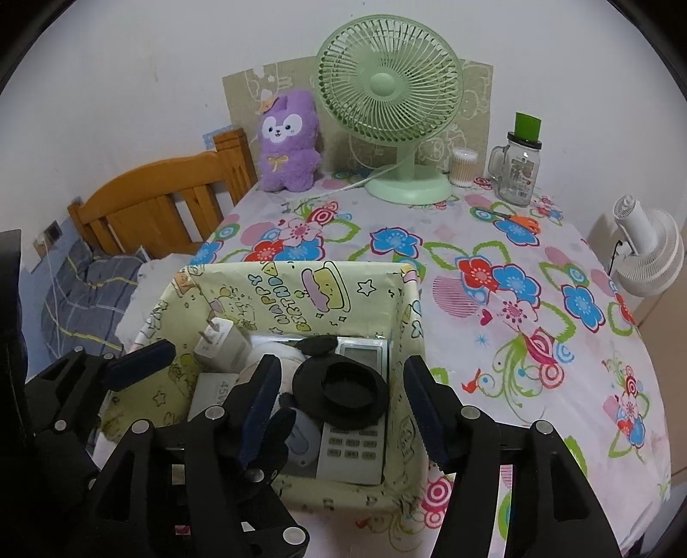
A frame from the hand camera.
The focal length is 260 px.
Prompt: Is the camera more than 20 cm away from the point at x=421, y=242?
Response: yes

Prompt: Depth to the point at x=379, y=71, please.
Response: 25.0 cm

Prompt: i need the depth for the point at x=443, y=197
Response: 43.1 cm

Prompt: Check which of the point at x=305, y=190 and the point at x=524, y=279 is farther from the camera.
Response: the point at x=305, y=190

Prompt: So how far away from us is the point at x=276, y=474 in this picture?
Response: 8.7 cm

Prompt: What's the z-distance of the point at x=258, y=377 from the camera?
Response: 9.6 cm

